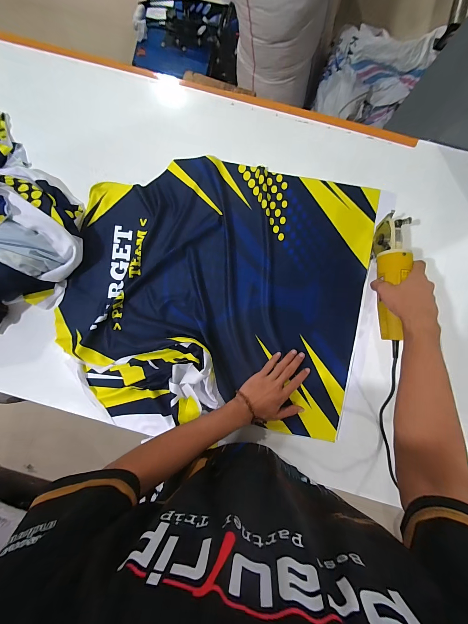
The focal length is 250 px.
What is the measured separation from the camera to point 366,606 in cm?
20.3

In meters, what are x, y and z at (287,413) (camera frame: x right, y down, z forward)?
(0.114, 0.216, 0.535)

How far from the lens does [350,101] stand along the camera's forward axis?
103.4 centimetres

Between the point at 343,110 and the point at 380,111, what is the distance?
275 millimetres

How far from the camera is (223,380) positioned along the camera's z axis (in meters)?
0.55

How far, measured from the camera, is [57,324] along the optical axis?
0.57 meters

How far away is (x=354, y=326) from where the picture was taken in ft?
1.84

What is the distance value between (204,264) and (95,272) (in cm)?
24.7

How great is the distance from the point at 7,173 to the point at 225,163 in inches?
18.31

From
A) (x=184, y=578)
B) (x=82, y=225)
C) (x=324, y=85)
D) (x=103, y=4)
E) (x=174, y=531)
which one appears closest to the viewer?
(x=184, y=578)

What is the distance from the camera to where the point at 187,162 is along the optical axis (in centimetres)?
56.6

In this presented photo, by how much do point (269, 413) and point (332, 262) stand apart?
353mm

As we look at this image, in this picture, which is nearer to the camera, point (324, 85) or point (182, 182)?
point (182, 182)

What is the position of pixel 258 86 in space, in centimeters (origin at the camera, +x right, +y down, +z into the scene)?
(10.4, -96.5, 108.2)

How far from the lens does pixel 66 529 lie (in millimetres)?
270

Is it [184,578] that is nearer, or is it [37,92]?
[184,578]

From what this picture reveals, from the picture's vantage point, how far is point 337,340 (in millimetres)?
562

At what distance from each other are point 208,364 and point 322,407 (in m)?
0.27

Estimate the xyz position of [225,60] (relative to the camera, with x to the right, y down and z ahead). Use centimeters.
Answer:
(-4.0, -122.3, 122.5)

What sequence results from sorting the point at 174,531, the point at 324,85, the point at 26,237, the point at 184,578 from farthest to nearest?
1. the point at 324,85
2. the point at 26,237
3. the point at 174,531
4. the point at 184,578

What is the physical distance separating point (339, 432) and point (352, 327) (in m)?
0.23

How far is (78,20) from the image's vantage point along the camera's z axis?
1.47 metres

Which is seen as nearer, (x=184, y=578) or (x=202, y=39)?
(x=184, y=578)
